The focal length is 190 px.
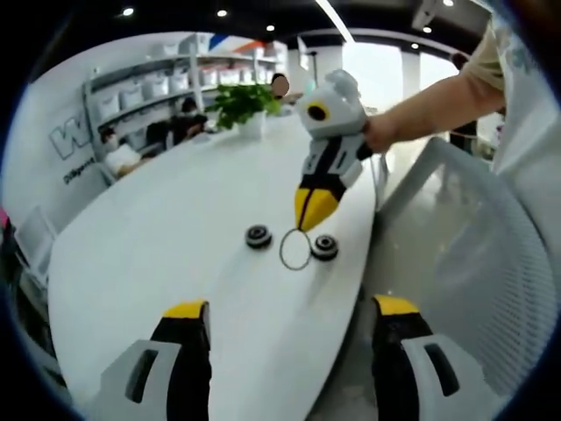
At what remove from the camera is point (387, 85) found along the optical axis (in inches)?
140.73

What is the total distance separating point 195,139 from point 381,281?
3.750ft

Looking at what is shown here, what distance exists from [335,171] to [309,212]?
0.053 metres

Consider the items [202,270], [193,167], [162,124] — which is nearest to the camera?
[202,270]

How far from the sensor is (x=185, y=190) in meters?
0.483

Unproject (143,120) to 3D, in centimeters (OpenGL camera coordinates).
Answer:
(-190.3, 125.9, -168.1)

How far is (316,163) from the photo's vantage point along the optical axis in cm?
22.1

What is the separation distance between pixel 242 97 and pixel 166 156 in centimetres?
54.8

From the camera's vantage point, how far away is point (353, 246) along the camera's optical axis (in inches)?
11.01

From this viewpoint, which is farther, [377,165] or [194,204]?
[377,165]

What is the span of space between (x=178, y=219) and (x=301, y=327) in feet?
1.126

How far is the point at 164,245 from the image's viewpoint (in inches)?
12.17

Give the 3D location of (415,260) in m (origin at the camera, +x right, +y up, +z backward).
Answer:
(0.188, -0.066, -0.218)

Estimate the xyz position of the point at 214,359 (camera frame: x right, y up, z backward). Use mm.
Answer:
(-83, -165, -155)

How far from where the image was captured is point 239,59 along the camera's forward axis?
2.382 m

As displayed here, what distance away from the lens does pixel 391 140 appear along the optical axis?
0.743 feet

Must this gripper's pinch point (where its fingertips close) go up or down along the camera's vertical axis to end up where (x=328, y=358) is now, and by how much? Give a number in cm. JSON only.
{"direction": "down", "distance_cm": 9.6}

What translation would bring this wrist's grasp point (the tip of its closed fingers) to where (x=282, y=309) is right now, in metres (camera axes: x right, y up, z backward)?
(-0.008, -0.056, -0.093)

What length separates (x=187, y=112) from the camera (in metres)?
1.615

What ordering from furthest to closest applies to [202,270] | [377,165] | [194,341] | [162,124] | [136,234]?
[162,124], [377,165], [136,234], [202,270], [194,341]

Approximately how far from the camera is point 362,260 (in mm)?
254

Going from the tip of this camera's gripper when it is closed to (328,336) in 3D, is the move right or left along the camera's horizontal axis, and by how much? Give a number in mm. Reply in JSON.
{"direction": "right", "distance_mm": 44}

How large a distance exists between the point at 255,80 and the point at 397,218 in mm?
3592

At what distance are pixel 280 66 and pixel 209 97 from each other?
261.3cm

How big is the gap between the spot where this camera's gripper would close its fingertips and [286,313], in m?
0.107

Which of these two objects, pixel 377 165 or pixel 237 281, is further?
pixel 377 165

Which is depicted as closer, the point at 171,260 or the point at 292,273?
the point at 292,273
